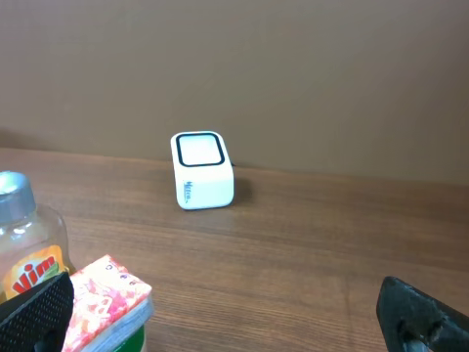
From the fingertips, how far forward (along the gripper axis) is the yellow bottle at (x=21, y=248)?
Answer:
About 10.4 cm.
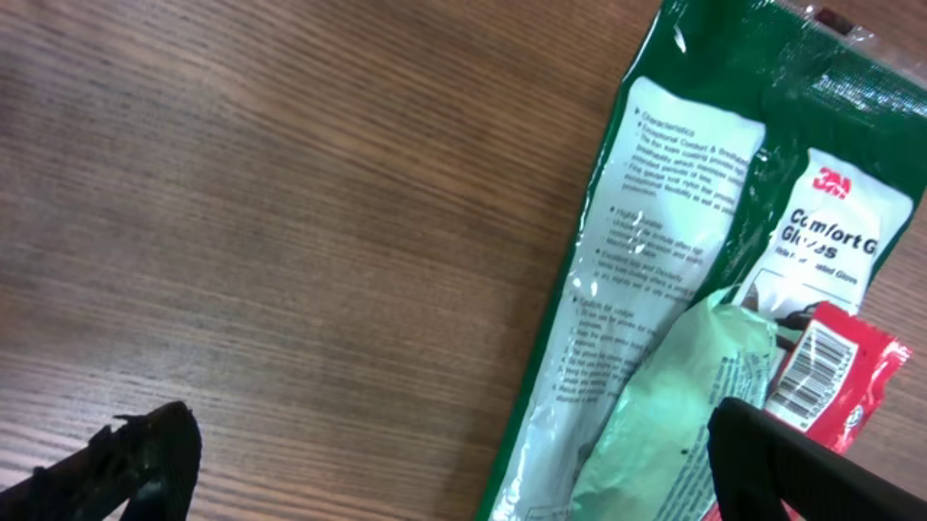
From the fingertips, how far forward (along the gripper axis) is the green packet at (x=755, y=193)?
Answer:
About 9.0 cm.
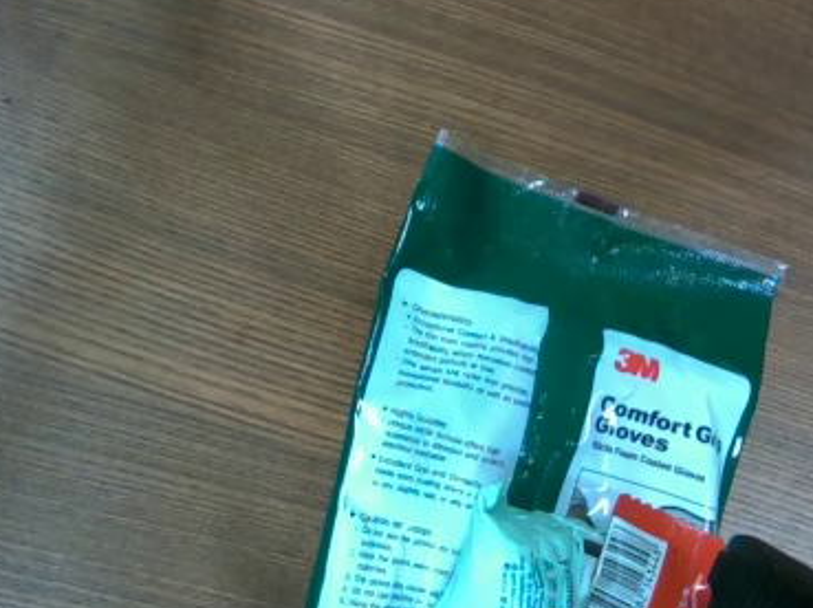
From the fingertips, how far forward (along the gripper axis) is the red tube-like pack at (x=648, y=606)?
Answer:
About 6.6 cm.
